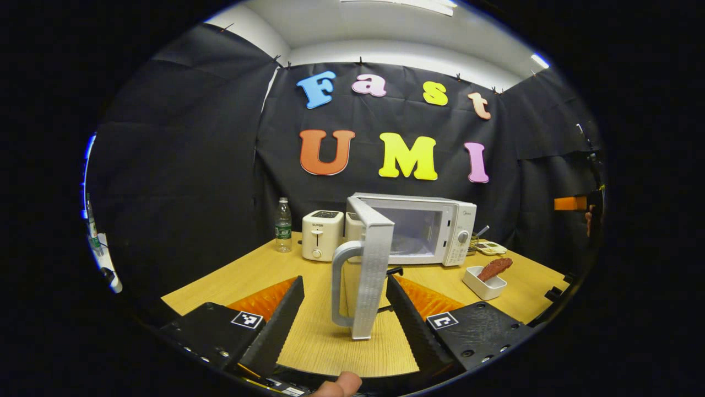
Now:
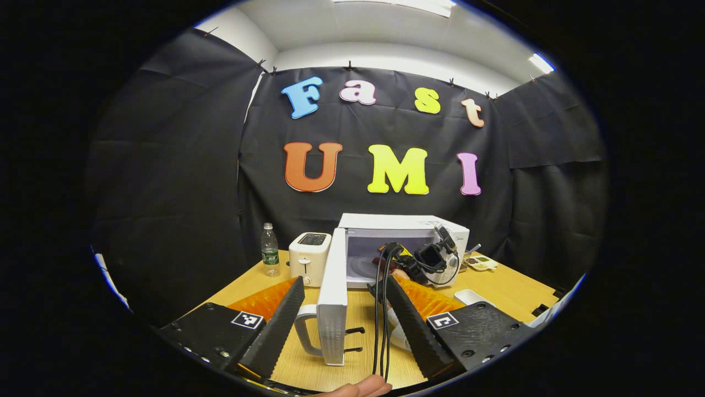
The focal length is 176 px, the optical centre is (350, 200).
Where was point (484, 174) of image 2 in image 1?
[492, 163]
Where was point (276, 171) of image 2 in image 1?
[292, 156]
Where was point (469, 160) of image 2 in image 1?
[476, 150]
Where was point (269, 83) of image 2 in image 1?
[284, 77]
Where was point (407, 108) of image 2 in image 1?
[416, 100]
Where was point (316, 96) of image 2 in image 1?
[330, 88]
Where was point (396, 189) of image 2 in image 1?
[406, 174]
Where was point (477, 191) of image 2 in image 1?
[485, 178]
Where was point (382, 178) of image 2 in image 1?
[392, 164]
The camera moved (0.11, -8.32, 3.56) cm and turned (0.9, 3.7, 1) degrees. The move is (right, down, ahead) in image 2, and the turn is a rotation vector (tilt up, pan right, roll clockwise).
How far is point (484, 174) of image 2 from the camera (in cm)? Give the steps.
Match in image 1: (492, 163)
Lens distortion: too large to triangulate
Depth by eye ≈ 88.7 cm
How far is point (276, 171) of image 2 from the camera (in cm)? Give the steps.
Match in image 1: (292, 156)
Lens distortion: too large to triangulate
Depth by eye ≈ 85.1 cm
